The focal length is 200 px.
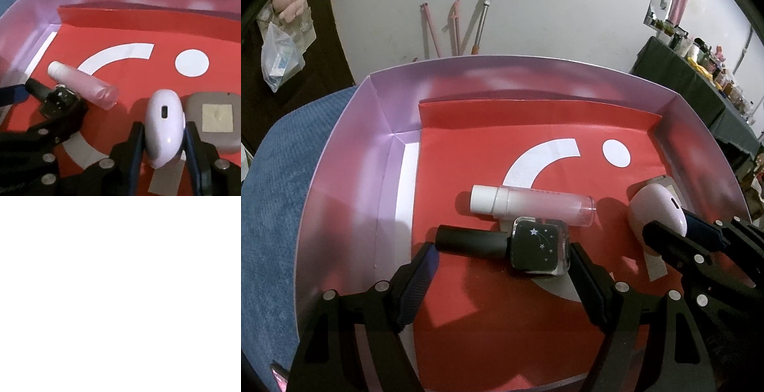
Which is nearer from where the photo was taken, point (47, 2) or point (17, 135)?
point (17, 135)

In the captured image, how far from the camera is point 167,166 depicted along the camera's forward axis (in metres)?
0.108

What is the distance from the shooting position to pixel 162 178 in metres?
0.133

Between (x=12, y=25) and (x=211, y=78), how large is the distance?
0.240 m

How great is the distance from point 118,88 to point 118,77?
0.012 meters

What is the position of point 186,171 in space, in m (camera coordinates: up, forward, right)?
(-0.055, 0.130, 0.045)

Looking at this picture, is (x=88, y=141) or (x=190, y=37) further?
(x=190, y=37)

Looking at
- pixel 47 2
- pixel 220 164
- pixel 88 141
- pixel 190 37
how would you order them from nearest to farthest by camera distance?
pixel 220 164 → pixel 88 141 → pixel 190 37 → pixel 47 2

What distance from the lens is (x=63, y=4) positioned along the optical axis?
0.226m

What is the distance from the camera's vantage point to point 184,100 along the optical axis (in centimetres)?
15.9

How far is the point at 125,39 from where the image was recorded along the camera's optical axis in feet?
0.695

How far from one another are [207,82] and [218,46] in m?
0.045

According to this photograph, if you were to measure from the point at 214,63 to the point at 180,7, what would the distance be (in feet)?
0.220

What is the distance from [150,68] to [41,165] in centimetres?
13.2

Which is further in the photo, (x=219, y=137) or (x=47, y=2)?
(x=47, y=2)

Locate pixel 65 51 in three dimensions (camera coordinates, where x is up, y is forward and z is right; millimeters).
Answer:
(54, 227, -69)

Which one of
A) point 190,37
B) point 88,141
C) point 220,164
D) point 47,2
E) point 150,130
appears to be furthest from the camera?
point 47,2

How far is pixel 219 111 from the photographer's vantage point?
0.127 metres

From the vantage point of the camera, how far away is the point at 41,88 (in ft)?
0.570

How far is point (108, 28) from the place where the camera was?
0.744 ft

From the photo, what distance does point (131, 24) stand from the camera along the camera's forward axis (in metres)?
0.210

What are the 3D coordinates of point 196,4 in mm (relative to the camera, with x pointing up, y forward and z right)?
(91, 164, 71)
